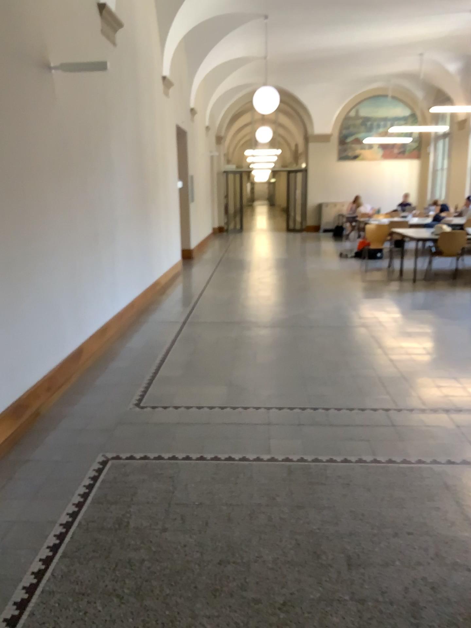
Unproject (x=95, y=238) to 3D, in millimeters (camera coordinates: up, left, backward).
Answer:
(646, 1296, -4930)

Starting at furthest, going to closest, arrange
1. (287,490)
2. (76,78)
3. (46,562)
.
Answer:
(76,78) → (287,490) → (46,562)

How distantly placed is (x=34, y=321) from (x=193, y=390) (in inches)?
49.4

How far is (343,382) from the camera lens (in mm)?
4133

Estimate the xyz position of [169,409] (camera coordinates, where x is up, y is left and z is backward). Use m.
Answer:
(-0.71, 0.45, -3.67)

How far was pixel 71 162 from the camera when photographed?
4309 millimetres

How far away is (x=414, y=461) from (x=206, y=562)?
4.51 ft

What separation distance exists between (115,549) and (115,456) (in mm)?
814

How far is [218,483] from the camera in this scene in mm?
2740

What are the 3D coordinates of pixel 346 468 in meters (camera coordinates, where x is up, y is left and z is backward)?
(-0.88, -0.61, -2.87)

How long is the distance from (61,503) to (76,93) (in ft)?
11.0

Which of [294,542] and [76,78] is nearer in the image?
[294,542]

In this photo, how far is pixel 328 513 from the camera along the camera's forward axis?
8.15 feet

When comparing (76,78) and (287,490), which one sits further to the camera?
(76,78)

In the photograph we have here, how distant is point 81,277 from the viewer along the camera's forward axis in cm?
452

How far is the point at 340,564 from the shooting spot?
7.06 ft

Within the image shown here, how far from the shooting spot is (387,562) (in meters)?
2.16

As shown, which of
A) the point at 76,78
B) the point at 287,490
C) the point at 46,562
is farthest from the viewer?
the point at 76,78

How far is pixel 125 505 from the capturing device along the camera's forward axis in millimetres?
2555

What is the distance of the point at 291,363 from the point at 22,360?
2.21 m

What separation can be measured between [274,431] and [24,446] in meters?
1.53

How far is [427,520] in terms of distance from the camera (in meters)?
2.42
